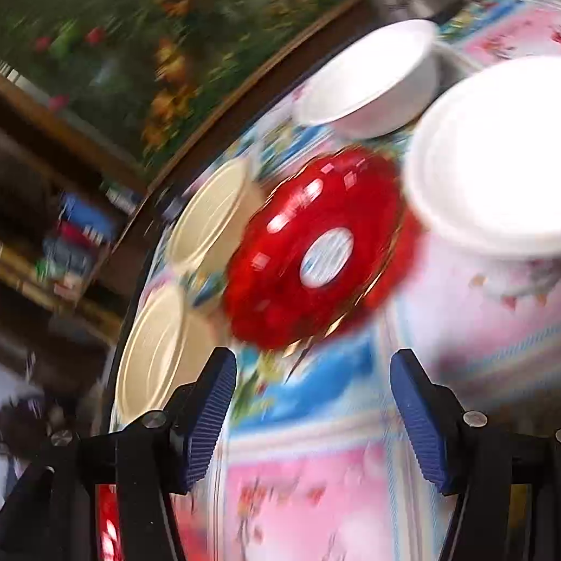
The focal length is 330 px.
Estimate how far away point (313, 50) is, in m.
1.003
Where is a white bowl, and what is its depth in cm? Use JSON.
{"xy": [366, 79], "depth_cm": 30.2}
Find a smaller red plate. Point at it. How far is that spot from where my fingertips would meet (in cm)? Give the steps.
Where the fingertips would meet: at (312, 359), depth ≈ 12.9 cm
Smaller red plate: at (323, 247), depth ≈ 24.3 cm
Ahead = object depth − fingertip depth = 24.3 − 12.9 = 11.4 cm
Right of the fingertips ≈ 0.9 cm
Down from the fingertips ≈ -5.1 cm
Total distance = √(ahead² + right² + down²) = √(11.4² + 0.9² + (-5.1)²) = 12.5 cm
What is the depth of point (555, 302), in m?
0.116
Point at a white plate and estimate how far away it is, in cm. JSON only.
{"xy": [534, 155], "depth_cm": 15.1}
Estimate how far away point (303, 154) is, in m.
0.360
